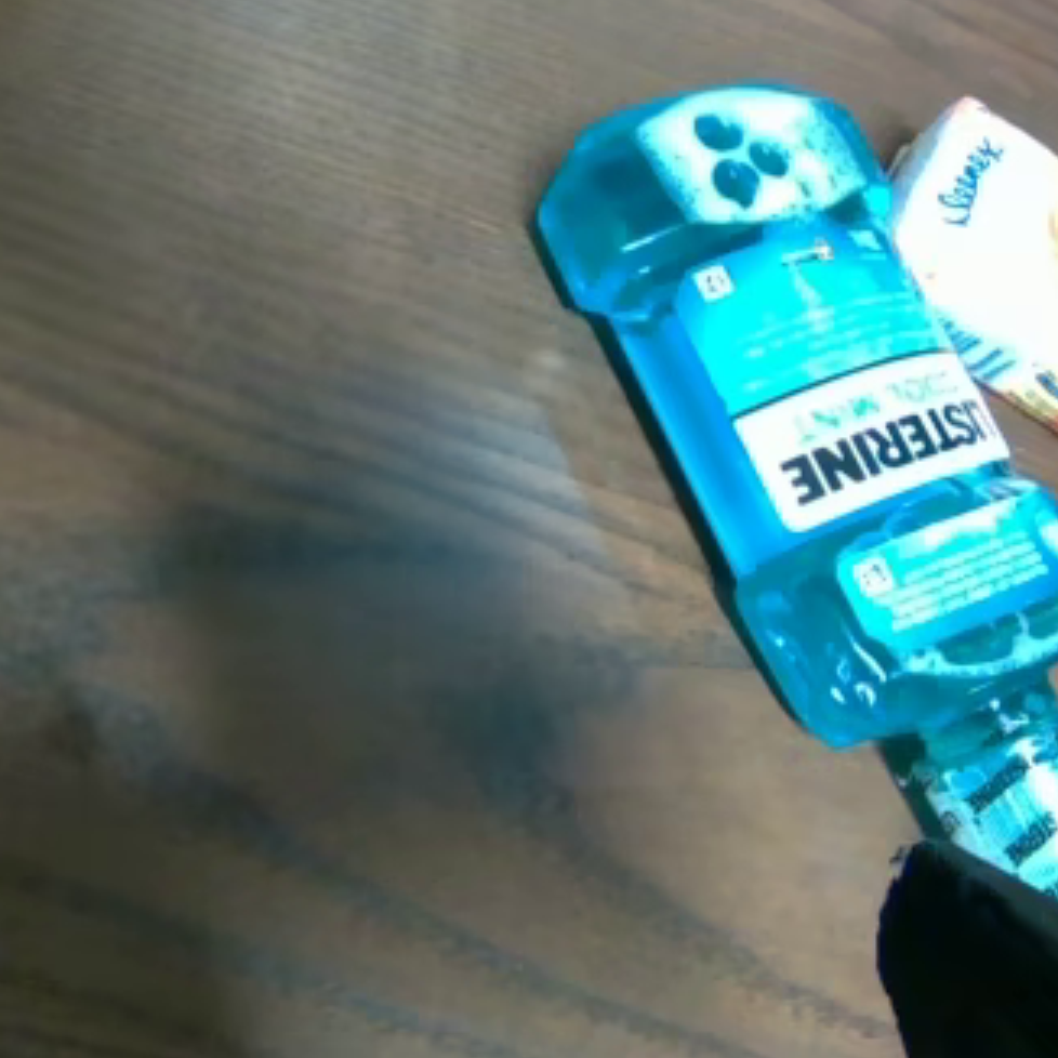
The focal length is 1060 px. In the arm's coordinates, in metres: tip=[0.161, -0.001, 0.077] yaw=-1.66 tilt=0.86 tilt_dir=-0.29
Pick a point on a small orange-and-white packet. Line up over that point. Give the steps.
Small orange-and-white packet: at (1046, 267)
Spot straight below the gripper: (245, 922)
Gap right in the picture ≈ 0.171 m
Gap up in the picture ≈ 0.142 m
Picture right, in the arm's axes = (cos(yaw), sin(yaw)) = (cos(-1.66), sin(-1.66)) = (-0.089, -0.996)
Picture up, in the arm's axes = (-sin(yaw), cos(yaw)) = (0.996, -0.089)
Move = gap right × picture right + gap up × picture up = 0.171 × (-0.089, -0.996) + 0.142 × (0.996, -0.089) = (0.126, -0.183) m
Goal = tip + move = (0.161, -0.001) + (0.126, -0.183) = (0.287, -0.184) m
Length of the move = √(0.126² + (-0.183)²) = 0.222 m
Lined up already (within 0.02 m)? 0.222 ≥ 0.02, so no
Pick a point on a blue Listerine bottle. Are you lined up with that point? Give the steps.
Blue Listerine bottle: at (822, 459)
Spot straight below the gripper: (245, 922)
Gap right in the picture ≈ 0.098 m
Gap up in the picture ≈ 0.082 m
Picture right, in the arm's axes = (cos(yaw), sin(yaw)) = (cos(-1.66), sin(-1.66)) = (-0.089, -0.996)
Picture up, in the arm's axes = (-sin(yaw), cos(yaw)) = (0.996, -0.089)
Move = gap right × picture right + gap up × picture up = 0.098 × (-0.089, -0.996) + 0.082 × (0.996, -0.089) = (0.073, -0.105) m
Goal = tip + move = (0.161, -0.001) + (0.073, -0.105) = (0.234, -0.106) m
Length of the move = √(0.073² + (-0.105)²) = 0.128 m
Lined up (within 0.02 m)? 0.128 ≥ 0.02, so no
